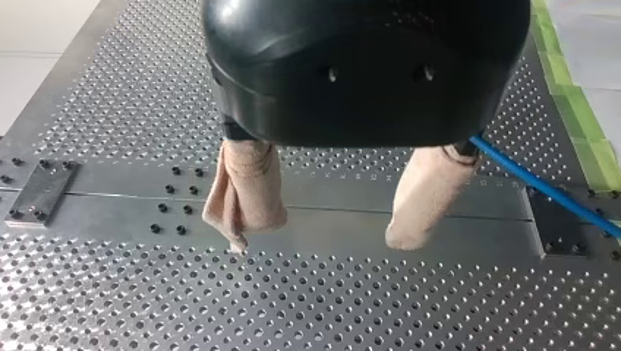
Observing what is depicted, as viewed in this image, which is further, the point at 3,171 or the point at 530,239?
the point at 3,171

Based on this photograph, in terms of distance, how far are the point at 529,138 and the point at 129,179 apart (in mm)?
543

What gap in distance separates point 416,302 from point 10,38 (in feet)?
6.49

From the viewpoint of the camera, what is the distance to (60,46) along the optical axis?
1785 millimetres

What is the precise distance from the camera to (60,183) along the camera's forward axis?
562 mm

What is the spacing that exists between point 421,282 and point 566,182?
25.3cm

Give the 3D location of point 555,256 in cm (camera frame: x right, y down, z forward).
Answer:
(27.1, 7.6, 50.4)

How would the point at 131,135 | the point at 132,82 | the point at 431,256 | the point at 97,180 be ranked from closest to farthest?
the point at 431,256, the point at 97,180, the point at 131,135, the point at 132,82

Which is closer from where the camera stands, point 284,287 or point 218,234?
point 284,287

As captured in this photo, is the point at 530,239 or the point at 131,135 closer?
the point at 530,239

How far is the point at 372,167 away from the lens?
0.59 metres

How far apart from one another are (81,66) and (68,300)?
0.42 metres

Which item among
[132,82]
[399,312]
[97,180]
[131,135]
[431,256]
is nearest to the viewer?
[399,312]

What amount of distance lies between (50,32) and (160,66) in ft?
4.42

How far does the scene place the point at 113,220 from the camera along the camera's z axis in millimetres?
531

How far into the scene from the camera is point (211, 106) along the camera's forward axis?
2.179 ft

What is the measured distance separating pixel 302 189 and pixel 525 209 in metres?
0.27

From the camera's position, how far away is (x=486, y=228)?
0.53 metres

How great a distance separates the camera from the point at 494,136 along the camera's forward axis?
24.59 inches

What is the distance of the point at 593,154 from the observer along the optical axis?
0.60 m

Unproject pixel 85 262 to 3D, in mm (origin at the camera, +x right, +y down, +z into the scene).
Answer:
(-254, 81, 495)

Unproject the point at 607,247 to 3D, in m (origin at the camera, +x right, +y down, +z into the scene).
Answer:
(0.334, 0.067, 0.511)

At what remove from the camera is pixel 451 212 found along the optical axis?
544mm
